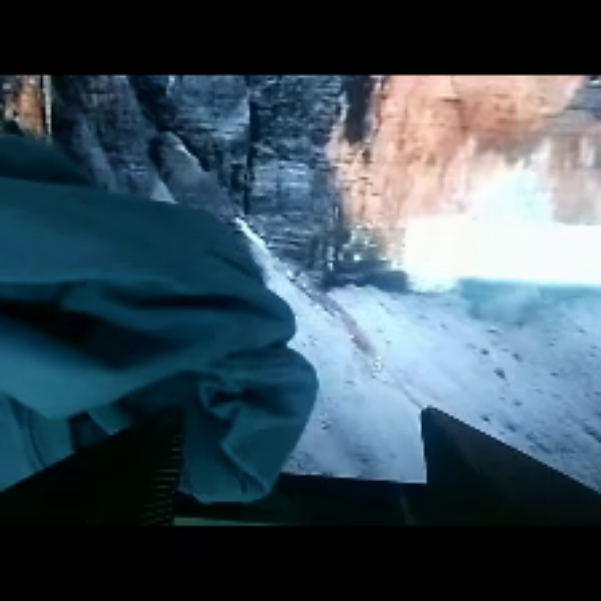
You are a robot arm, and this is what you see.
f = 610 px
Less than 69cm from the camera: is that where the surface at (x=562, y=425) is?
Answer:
Yep.
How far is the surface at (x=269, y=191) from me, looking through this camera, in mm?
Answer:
351mm.
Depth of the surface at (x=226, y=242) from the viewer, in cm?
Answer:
35cm.
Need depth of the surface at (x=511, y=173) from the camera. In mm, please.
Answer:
340mm.
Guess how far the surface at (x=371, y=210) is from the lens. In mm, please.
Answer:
352mm.
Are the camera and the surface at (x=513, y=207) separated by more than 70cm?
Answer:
Nope.
